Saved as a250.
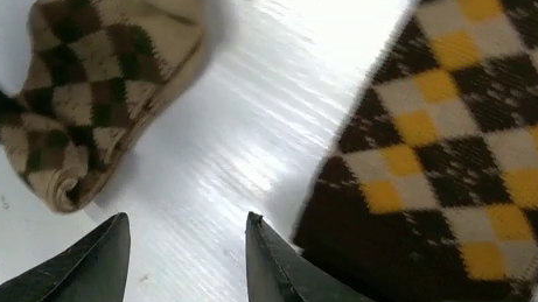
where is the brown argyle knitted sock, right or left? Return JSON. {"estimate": "left"}
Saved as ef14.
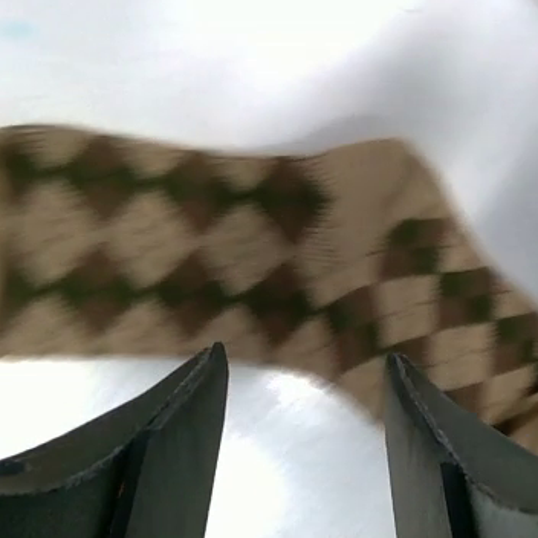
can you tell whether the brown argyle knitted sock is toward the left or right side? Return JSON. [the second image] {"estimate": "left"}
